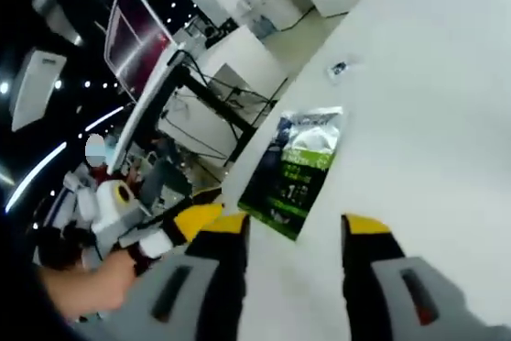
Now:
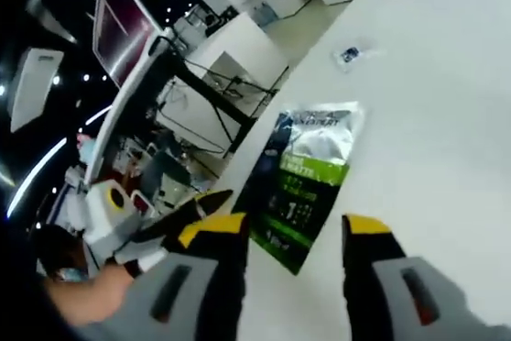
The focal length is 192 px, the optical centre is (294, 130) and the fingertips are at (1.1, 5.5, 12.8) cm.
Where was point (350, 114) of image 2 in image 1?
[338, 115]
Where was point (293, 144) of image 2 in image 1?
[292, 141]
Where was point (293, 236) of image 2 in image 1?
[293, 211]
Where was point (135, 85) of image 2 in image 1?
[155, 92]
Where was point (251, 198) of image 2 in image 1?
[257, 186]
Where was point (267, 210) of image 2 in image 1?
[271, 193]
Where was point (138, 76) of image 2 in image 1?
[158, 84]
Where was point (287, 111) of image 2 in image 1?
[287, 115]
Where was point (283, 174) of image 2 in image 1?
[284, 164]
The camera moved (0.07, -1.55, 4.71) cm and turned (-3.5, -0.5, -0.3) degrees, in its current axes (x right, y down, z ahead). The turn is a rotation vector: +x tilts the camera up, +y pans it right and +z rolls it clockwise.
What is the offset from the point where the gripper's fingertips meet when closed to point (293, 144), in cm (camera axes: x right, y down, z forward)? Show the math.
In image 1: (292, 141)
Lens distortion: small
With the camera's turn undone = (292, 141) rotated by (3.5, 0.5, 0.3) degrees = (294, 129)
Parallax in y = 129 - 144 = -15 px
Pixels from centre = 129 - 130 = -1 px
Depth = (focal length · move down - pixels from centre · move ahead) / parallax = (192 · (-1.55) - (-1) · 4.71) / (-15) = (-297.6 - (-4.71)) / (-15) = -292.89 / (-15) = 19.5 cm
Right of the camera = (x - centre x) · depth / focal length = (293 - 294) · 19.5 / 192 = -0.1 cm
Down from the camera = (y - centre y) · depth / focal length = (144 - 130) · 19.5 / 192 = 1.4 cm
From the fingertips = (right, down, depth) - fingertips = (-0.1, 1.4, 19.5) - (1.1, 5.5, 12.8) = (-1.2, -4.1, 6.7) cm
Between the fingers? no
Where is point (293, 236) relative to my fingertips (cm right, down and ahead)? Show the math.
In image 1: (293, 211)
Lens distortion: too large to triangulate
Estimated depth ≈ 14.0 cm
Right of the camera ≈ -0.1 cm
Down from the camera ≈ 8.7 cm
From the fingertips = (right, down, depth) - fingertips = (-0.1, 8.7, 14.0) - (1.1, 5.5, 12.8) = (-1.2, 3.2, 1.2) cm
Between the fingers? no
